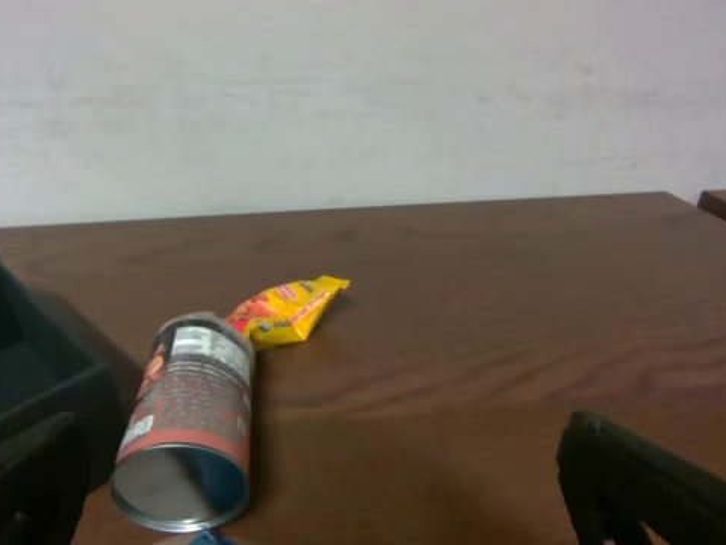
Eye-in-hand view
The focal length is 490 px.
- depth to the point at [593, 64]: 57 centimetres
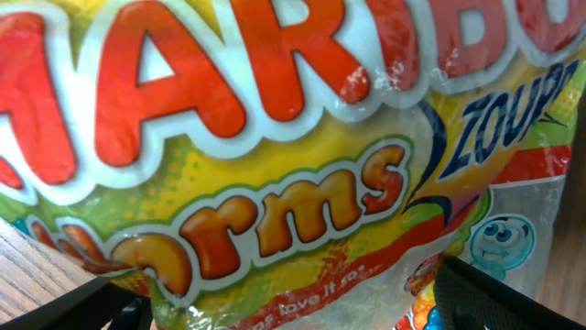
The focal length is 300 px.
- depth to the point at [525, 162]: 8 centimetres
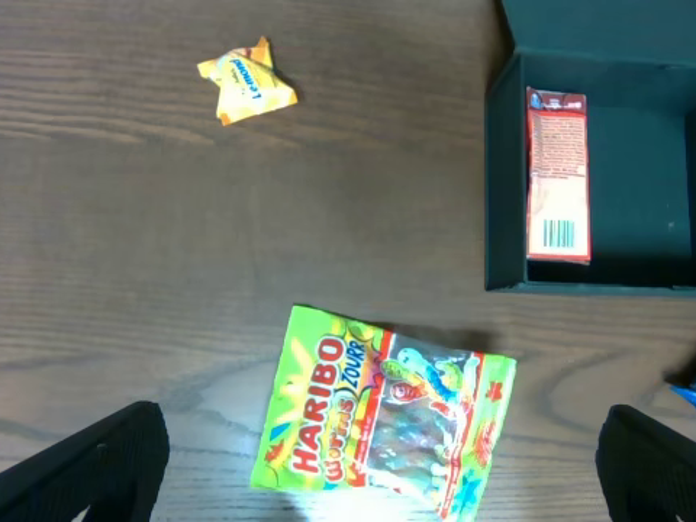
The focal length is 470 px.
- depth to the point at [155, 287]: 40 centimetres
